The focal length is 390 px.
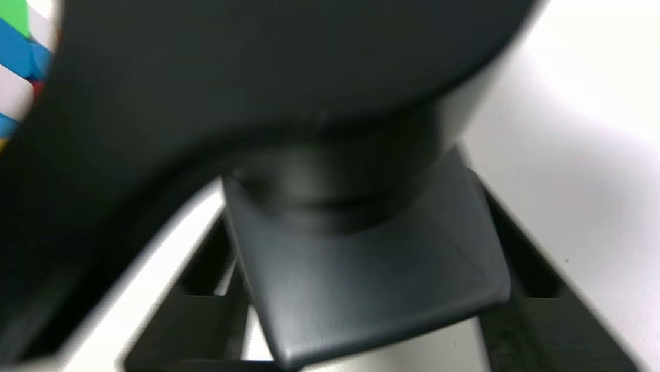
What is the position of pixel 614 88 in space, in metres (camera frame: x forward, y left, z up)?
(0.190, -0.139, 0.048)

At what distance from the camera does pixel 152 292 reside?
16.5cm

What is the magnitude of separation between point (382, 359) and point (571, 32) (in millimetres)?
184

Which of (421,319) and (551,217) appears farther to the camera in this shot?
(551,217)

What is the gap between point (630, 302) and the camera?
16.2 centimetres

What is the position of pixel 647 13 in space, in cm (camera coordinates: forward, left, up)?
(20.1, -16.3, 8.8)

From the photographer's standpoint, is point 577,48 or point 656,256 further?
point 577,48

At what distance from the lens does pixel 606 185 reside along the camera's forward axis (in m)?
0.176

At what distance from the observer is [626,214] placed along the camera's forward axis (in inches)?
6.78

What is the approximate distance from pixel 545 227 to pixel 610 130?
0.059 m

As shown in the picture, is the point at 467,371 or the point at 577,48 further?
the point at 577,48

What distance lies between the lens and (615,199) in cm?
17.4

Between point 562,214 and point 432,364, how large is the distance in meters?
0.089

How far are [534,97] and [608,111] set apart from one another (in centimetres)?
3.6

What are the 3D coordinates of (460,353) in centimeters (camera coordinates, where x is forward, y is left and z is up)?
(15.2, -5.2, -6.7)

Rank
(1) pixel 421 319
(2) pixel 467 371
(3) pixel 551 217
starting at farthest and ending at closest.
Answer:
(3) pixel 551 217 → (2) pixel 467 371 → (1) pixel 421 319

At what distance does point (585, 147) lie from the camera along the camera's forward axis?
182 millimetres

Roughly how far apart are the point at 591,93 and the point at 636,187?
0.049 m

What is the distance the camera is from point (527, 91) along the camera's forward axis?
189 mm

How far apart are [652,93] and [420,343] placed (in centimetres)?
16.5

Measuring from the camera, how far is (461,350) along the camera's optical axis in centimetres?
15.2

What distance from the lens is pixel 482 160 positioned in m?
0.180

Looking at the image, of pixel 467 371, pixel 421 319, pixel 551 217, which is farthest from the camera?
pixel 551 217
